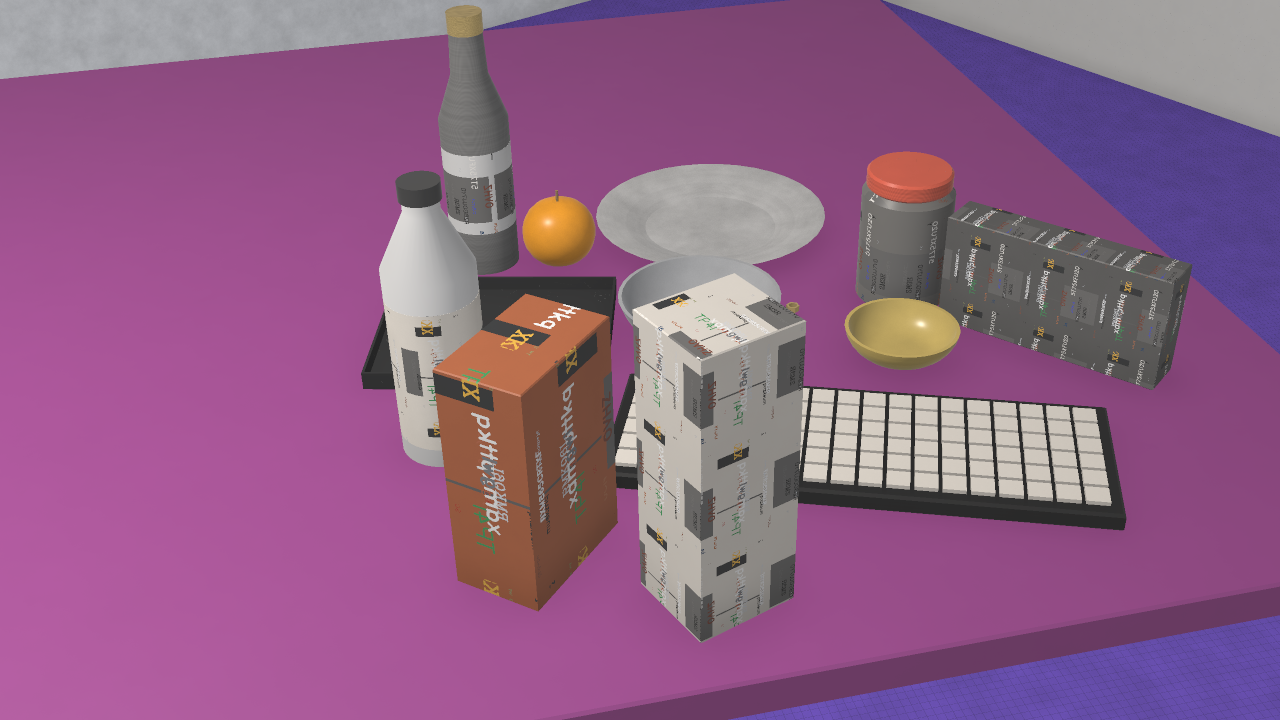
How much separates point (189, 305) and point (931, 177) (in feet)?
2.096

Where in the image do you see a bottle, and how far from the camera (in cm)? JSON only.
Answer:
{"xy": [477, 148], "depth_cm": 121.9}

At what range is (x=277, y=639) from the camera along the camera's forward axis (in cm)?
89.9

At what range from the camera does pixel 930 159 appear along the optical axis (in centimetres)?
118.6

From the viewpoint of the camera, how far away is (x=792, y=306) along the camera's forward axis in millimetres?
1223

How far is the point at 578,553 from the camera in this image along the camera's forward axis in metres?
0.944

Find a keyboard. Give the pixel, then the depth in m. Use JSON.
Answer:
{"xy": [942, 456], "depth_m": 1.016}

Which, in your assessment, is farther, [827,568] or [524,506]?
[827,568]

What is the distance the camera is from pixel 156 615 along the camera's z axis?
3.020 feet

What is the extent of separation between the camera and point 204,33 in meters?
3.882

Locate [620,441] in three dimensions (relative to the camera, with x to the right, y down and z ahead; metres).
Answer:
(-0.014, 0.059, 1.039)

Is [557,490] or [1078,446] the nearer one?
[557,490]

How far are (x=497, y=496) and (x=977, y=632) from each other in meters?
0.307

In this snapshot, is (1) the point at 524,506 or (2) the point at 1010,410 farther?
(2) the point at 1010,410

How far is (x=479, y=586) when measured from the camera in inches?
36.69

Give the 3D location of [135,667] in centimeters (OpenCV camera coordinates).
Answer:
(-30.8, 18.8, 88.2)

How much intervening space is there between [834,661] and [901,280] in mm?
411

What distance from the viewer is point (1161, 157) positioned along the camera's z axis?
11.633 ft

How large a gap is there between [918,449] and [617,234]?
15.88 inches
